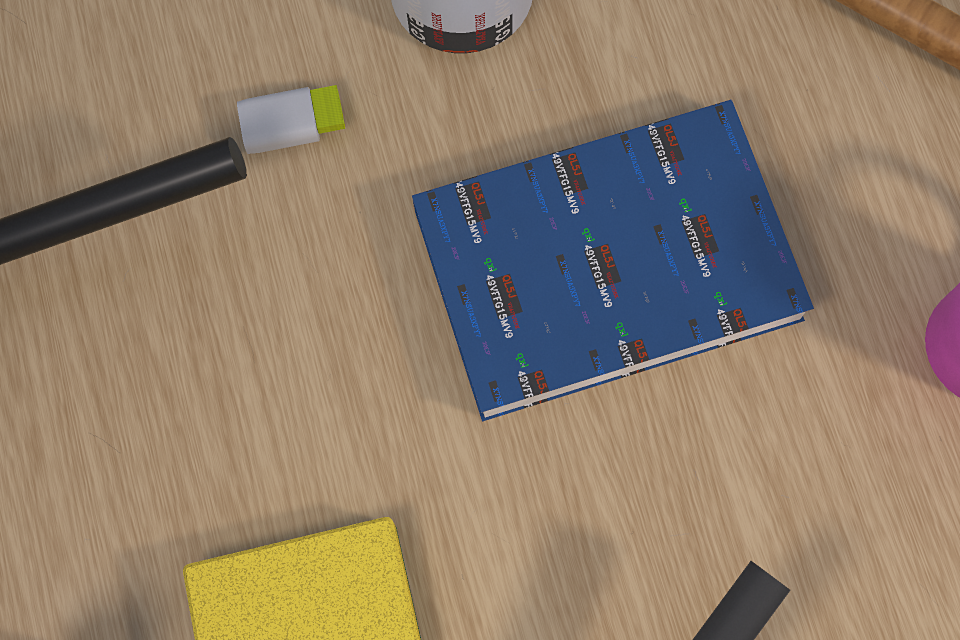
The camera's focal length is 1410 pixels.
What's the distance to the plug at 289,118 from the camera position (mm)?
~762 mm
Camera-to-book at 609,259 range (mm)?
~729 mm
Along the viewing direction, how far away is pixel 175,182 (mm)?
~698 mm
Does pixel 751,404 lie beyond 560 mm of the camera? True or false?
true
Camera-to-pixel 605,228 range (mm)?
~734 mm
Estimate how far from the lens pixel 791,434 is. In mm, please.
~728 mm
Where along the depth axis is pixel 275,553, counting from the camera (mm)?
~689 mm
Work out how far pixel 737,210 is from the camera's viewpoint. In mm, please.
~735 mm
